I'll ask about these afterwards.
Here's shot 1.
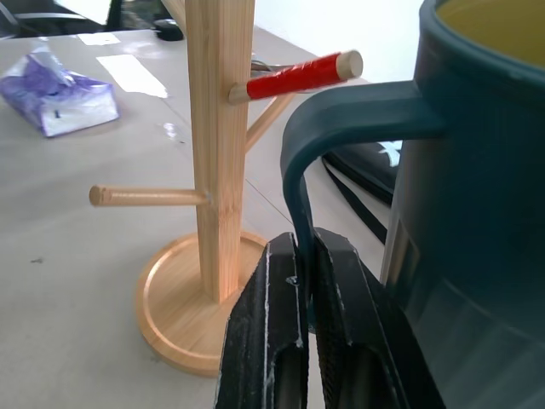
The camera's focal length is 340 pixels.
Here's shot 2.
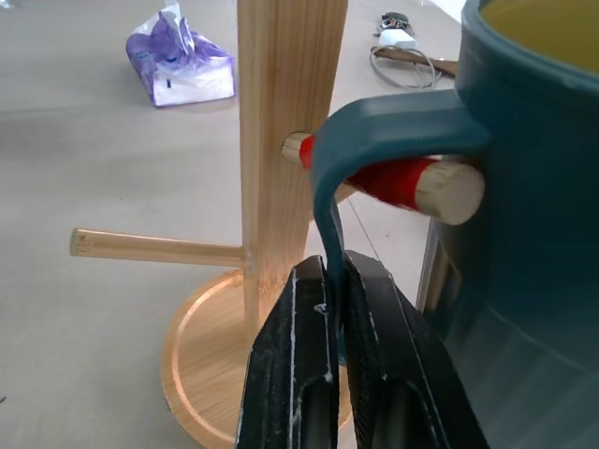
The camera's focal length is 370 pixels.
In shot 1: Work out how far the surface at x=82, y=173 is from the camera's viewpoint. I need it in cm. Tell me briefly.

The depth at the surface at x=82, y=173 is 36.5 cm.

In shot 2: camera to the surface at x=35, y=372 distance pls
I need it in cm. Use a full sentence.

The range from the camera to the surface at x=35, y=372 is 22.0 cm.

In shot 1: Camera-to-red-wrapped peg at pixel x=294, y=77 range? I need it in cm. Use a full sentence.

The depth at the red-wrapped peg at pixel x=294, y=77 is 13.2 cm.

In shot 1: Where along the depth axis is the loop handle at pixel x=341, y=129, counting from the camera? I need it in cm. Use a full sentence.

The z-distance from the camera to the loop handle at pixel x=341, y=129 is 6.4 cm.

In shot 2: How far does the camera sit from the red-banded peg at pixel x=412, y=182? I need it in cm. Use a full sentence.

Measured from the camera, the red-banded peg at pixel x=412, y=182 is 6.2 cm away.

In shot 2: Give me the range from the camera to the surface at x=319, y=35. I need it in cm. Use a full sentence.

Along the camera's viewing axis, the surface at x=319, y=35 is 9.9 cm out.

